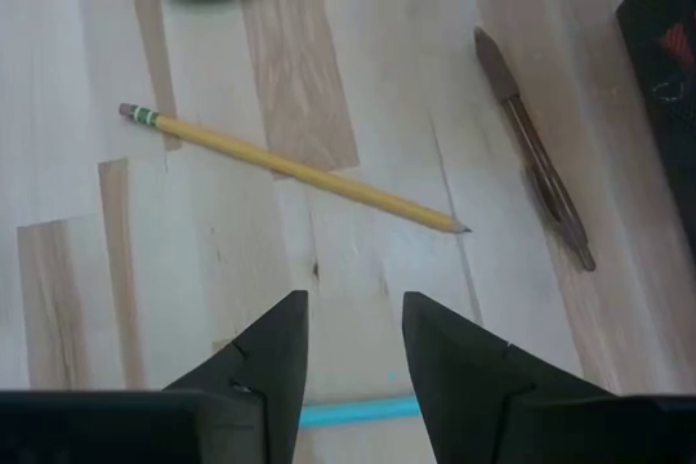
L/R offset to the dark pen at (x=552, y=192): right 4.4 inches
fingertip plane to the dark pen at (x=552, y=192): 4.7 inches
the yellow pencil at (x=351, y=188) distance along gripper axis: 4.5 inches
